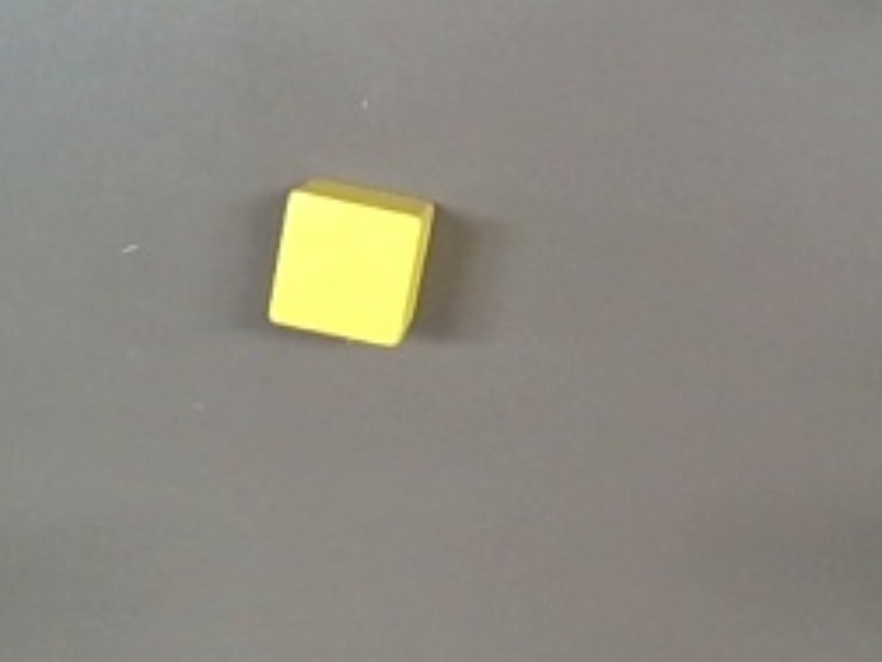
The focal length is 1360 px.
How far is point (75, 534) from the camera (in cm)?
56.2
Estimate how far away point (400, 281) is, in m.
0.490
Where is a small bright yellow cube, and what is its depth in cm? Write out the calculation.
Position in the image: (355, 246)
Endpoints: (336, 333), (365, 189)
Apparent size = sqrt((365 - 336)^2 + (333 - 189)^2) = 147 px
Physical size: about 5.3 cm
Depth = focal length * physical size / apparent size = 1360 * 5.3 / 147 = 49.0 cm
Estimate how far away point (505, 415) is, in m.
0.546
